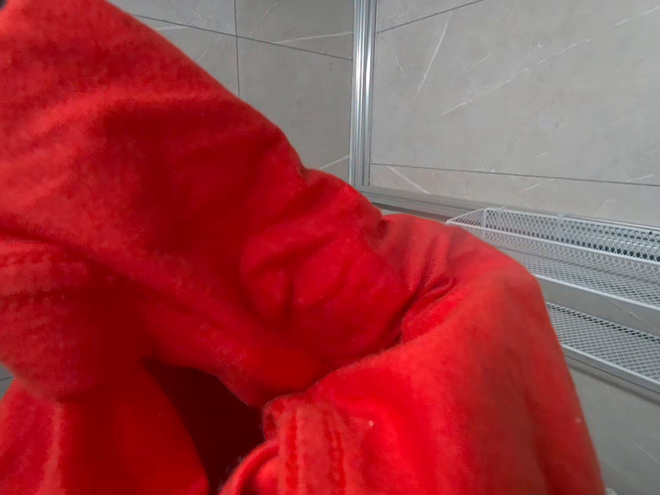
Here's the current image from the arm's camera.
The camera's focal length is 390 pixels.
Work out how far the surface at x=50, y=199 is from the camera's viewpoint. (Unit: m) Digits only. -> 0.080
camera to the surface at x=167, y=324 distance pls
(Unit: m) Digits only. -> 0.100
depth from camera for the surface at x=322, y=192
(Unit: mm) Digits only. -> 131
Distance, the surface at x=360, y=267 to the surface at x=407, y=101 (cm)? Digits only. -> 73.0
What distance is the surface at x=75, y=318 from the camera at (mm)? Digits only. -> 83
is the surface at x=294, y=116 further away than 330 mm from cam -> yes
